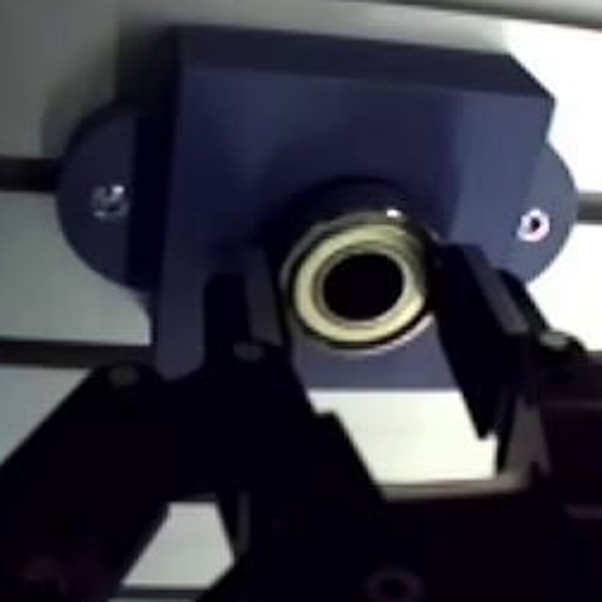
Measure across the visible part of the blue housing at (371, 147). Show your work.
True size: about 10.4 cm
Edges: (65, 232), (551, 98)
Size in pixels = sqrt((551 - 65)^2 + (232 - 98)^2) = 504 px
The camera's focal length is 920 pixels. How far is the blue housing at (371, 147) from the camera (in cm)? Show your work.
Distance = focal length * true size / size in pixels = 920 * 10.4 / 504 = 19.0 cm
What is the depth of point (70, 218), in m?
0.193
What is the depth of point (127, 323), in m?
0.221
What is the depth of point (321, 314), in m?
0.175
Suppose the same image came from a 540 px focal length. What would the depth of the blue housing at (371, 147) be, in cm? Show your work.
Distance = focal length * true size / size in pixels = 540 * 10.4 / 504 = 11.1 cm
